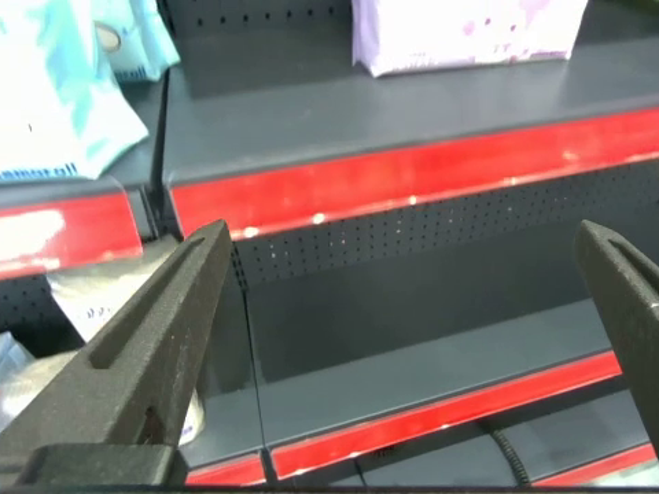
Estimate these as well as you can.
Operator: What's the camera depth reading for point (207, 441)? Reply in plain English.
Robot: Maybe 60.1 centimeters.
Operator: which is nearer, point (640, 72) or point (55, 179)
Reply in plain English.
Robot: Point (55, 179) is closer.
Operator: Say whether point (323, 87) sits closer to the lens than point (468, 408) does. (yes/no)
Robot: Yes.
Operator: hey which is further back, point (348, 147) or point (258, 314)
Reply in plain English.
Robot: Point (258, 314), it's more distant.
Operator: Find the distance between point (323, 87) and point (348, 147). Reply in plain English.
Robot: approx 11.5 centimeters
